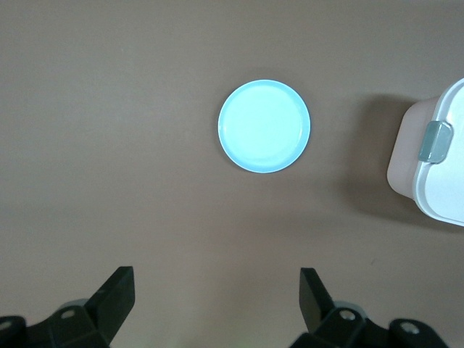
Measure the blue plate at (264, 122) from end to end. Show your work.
Actual size ≈ 18.7 cm
Opposite edges: (264, 80), (264, 172)
Size in the image = 172 - 80 = 92 px
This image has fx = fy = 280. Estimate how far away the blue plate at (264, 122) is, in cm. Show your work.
Depth = focal length · actual size / size in the image = 280 · 18.7 / 92 = 56.9 cm
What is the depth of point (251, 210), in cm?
61.1
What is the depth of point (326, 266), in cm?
63.0
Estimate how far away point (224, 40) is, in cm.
56.2
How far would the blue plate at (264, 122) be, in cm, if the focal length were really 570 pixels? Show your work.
Depth = focal length · actual size / size in the image = 570 · 18.7 / 92 = 115.9 cm
